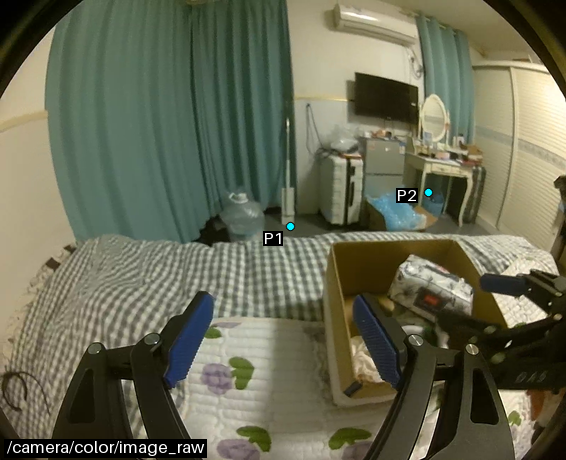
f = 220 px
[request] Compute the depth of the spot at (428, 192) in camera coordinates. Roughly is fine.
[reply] 1.9 m
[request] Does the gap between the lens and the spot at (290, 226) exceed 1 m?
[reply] yes
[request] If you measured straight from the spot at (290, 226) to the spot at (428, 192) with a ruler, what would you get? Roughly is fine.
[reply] 1.5 m
